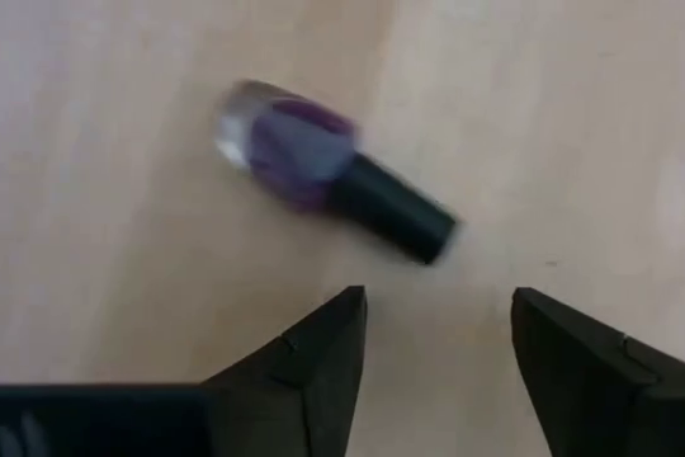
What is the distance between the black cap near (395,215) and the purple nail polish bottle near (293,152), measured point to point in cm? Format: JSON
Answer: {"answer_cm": 2.7}
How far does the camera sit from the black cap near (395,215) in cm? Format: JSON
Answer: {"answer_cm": 9.8}
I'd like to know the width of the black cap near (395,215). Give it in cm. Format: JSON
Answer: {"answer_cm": 1.4}
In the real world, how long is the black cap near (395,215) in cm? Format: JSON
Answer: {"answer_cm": 3.1}
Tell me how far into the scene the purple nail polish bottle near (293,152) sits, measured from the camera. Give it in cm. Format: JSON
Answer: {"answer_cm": 9.3}
